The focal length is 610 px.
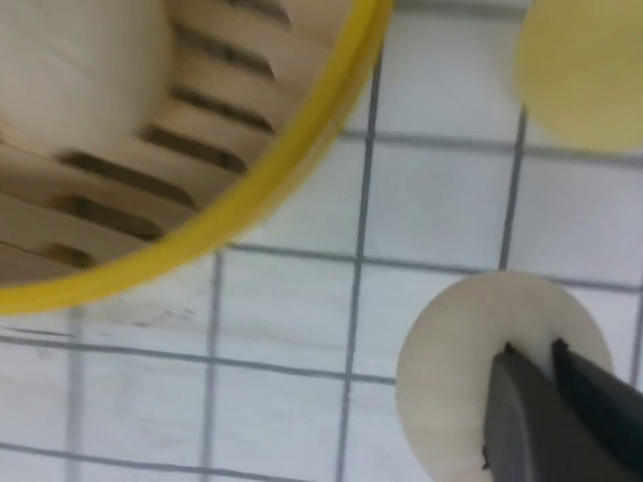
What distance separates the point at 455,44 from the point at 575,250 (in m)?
0.075

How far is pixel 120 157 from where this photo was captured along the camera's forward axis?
165mm

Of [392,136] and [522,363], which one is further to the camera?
[392,136]

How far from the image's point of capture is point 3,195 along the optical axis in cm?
16.9

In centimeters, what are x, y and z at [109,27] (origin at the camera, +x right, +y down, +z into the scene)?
(-5.0, -5.0, 14.2)

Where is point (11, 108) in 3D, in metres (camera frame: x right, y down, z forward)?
(-0.076, -0.033, 0.148)

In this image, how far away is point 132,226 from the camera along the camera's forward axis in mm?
172

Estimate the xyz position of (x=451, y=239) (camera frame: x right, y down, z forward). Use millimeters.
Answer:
(42, -1, 198)

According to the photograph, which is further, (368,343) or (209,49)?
(368,343)

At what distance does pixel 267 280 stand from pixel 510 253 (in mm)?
79

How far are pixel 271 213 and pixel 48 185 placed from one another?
0.221ft

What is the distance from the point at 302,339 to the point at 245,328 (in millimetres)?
19

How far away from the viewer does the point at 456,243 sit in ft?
0.649

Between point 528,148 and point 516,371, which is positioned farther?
point 528,148

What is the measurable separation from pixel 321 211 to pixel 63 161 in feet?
0.259

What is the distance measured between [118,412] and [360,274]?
9.5 centimetres

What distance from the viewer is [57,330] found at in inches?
7.97

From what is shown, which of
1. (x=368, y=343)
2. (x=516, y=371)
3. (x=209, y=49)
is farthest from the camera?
(x=368, y=343)

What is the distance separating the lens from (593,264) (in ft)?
0.651

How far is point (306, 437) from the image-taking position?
0.674ft

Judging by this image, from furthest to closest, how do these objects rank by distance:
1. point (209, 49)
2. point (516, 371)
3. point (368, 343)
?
point (368, 343)
point (209, 49)
point (516, 371)

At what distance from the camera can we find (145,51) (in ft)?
0.493

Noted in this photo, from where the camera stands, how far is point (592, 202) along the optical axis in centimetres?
19.6
